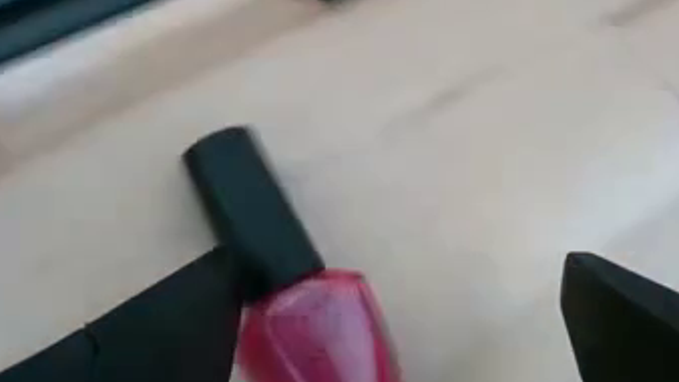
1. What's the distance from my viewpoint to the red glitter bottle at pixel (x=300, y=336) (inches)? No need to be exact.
4 inches
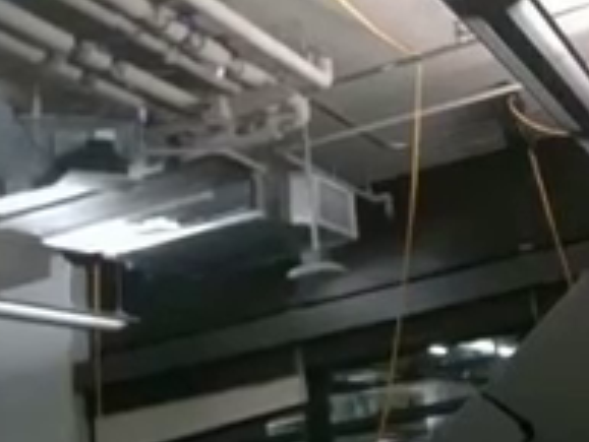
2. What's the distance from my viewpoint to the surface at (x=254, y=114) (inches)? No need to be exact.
168 inches
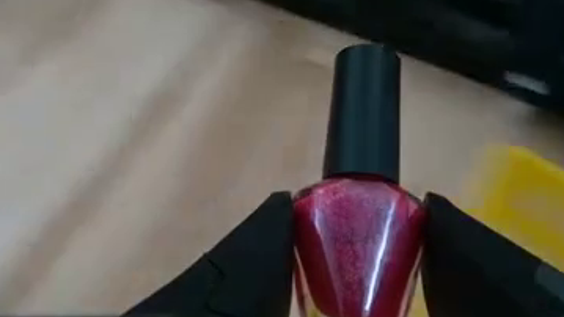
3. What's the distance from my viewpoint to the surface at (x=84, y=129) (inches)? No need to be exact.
10 inches
